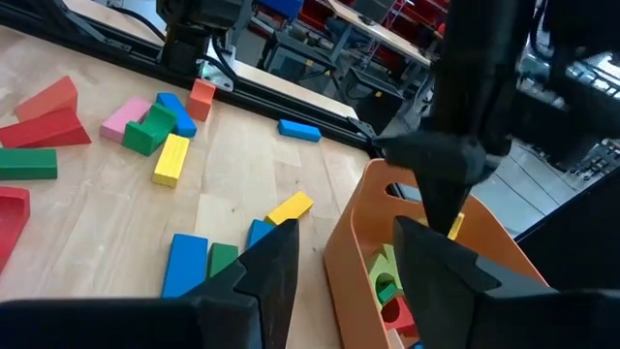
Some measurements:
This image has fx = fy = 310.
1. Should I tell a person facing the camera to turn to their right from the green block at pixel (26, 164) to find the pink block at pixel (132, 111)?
No
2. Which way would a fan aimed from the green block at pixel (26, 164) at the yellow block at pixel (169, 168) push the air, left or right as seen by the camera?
Right
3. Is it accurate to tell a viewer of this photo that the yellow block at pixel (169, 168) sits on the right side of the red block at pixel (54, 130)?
Yes
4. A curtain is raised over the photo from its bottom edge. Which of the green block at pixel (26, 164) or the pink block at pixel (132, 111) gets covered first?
The green block
